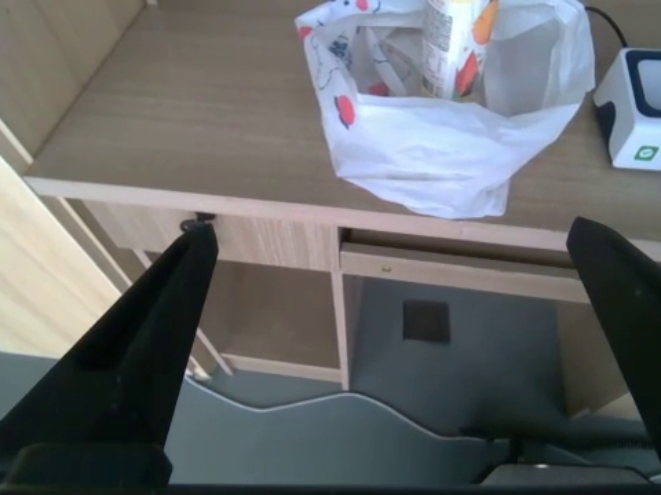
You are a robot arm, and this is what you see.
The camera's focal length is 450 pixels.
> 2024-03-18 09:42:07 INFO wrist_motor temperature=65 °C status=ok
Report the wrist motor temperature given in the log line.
65 °C
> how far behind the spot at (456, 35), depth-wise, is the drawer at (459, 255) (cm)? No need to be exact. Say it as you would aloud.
nine centimetres
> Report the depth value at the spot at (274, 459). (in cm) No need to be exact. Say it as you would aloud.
ninety-seven centimetres
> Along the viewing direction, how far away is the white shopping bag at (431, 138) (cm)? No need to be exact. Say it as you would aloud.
thirty-eight centimetres
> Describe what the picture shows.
Two black gripper fingers frame a wooden desk holding a white patterned bag with a cylindrical container in it and a small white device at the right, with drawers and open spaces below.
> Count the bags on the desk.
One bag
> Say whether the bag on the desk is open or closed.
The bag is open at the top.
